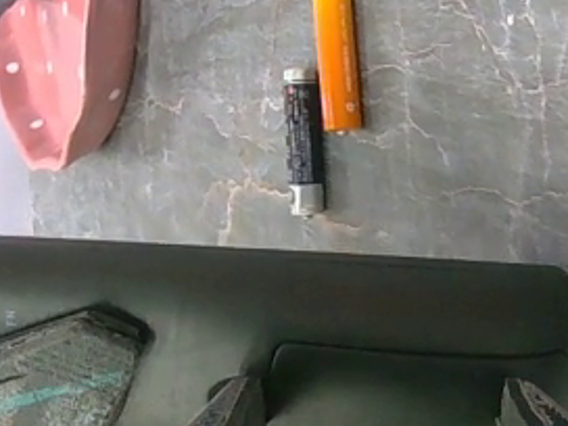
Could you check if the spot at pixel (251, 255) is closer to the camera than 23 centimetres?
yes

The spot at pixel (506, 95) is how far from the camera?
roughly 17.8 centimetres

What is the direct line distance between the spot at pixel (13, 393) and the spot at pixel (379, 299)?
roughly 6.6 centimetres

